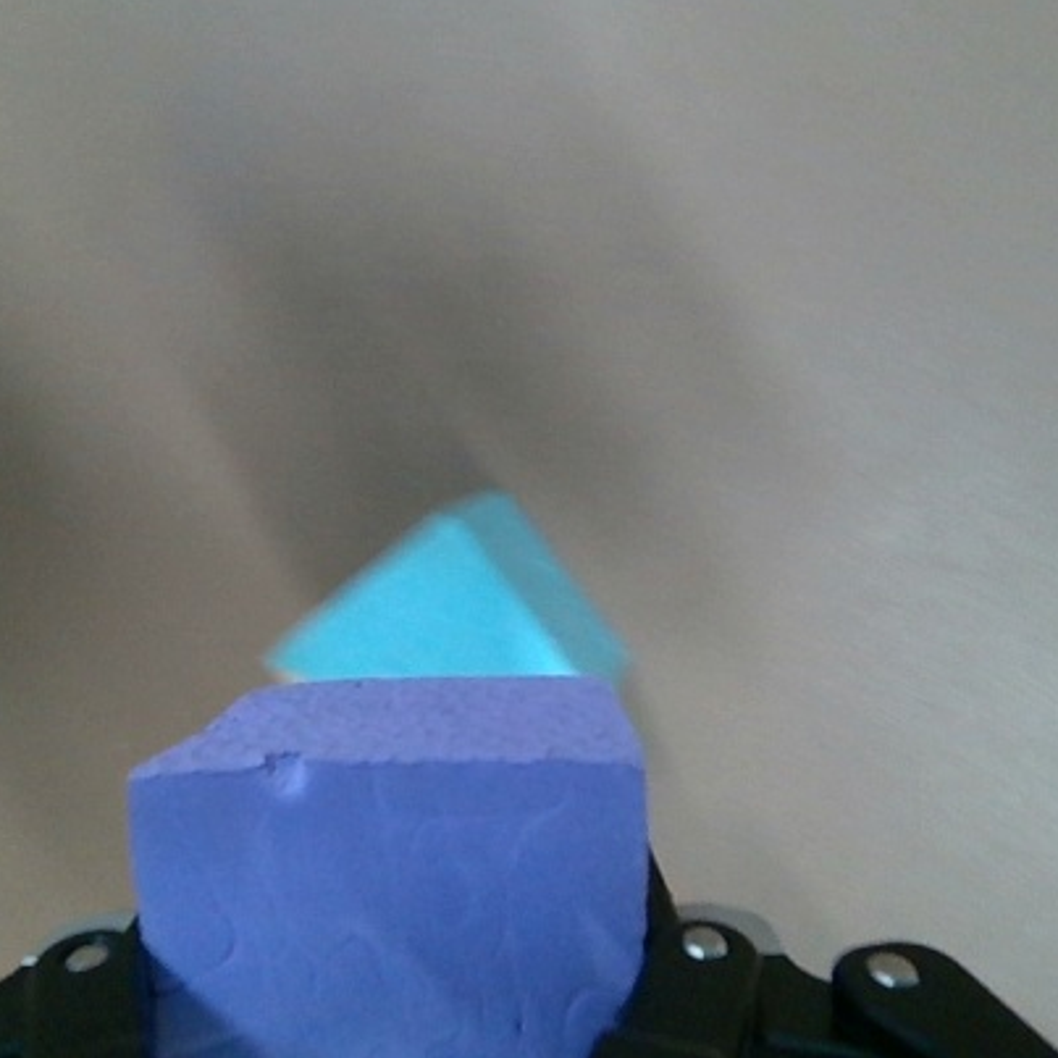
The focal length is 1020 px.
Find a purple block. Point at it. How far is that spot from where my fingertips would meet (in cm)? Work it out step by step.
Where the fingertips would meet: at (425, 846), depth ≈ 16.4 cm
Purple block: at (395, 872), depth ≈ 10.6 cm
Forward = object depth - fingertip depth = 10.6 - 16.4 = -5.8 cm
Right of the fingertips ≈ 0.1 cm
Down from the fingertips ≈ -1.8 cm
Distance = √(forward² + right² + down²) = √((-5.8)² + 0.1² + (-1.8)²) = 6.1 cm
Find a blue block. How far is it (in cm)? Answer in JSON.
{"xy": [471, 597], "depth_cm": 24.1}
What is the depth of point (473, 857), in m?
0.10
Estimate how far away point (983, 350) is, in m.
0.26
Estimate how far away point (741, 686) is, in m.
0.28
